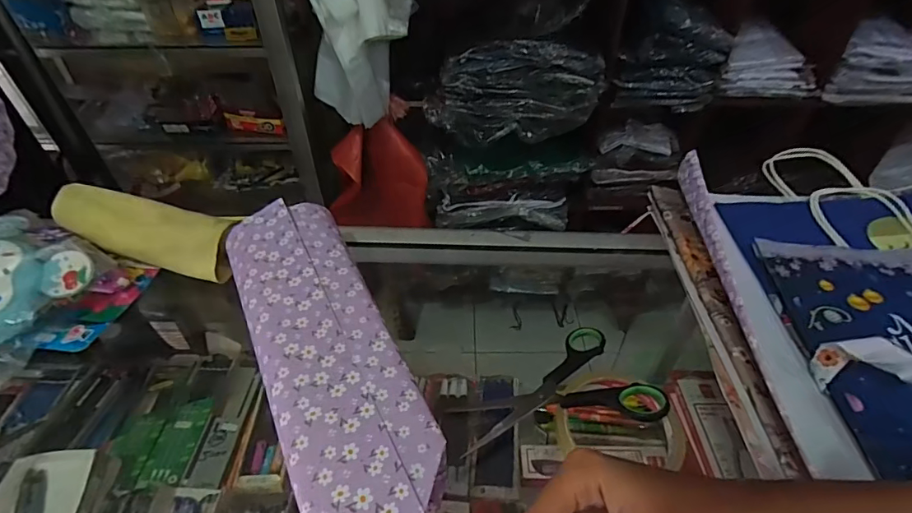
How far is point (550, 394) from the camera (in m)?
0.353
